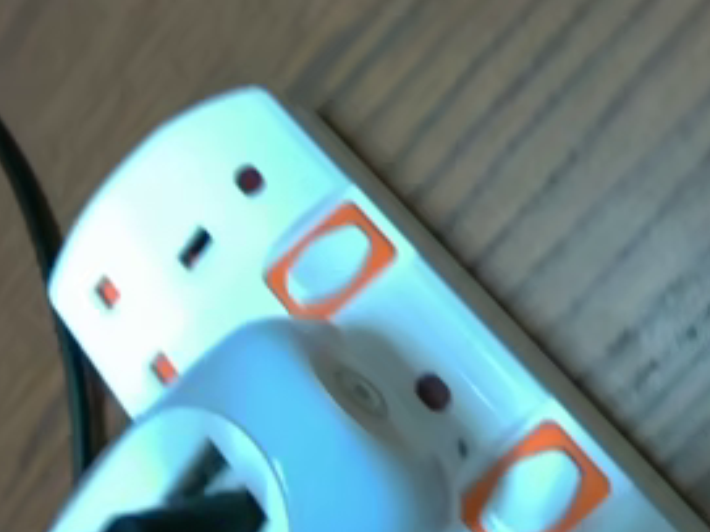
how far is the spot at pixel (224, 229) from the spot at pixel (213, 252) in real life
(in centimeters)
0.5 centimeters

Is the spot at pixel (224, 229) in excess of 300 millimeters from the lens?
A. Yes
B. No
B

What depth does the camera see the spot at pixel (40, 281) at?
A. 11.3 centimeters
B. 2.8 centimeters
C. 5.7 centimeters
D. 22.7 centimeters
D

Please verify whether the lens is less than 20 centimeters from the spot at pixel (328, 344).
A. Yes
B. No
A

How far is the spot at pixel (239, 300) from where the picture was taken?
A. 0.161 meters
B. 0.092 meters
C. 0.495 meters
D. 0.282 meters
A

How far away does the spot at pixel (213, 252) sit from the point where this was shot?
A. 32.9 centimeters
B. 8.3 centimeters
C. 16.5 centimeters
C

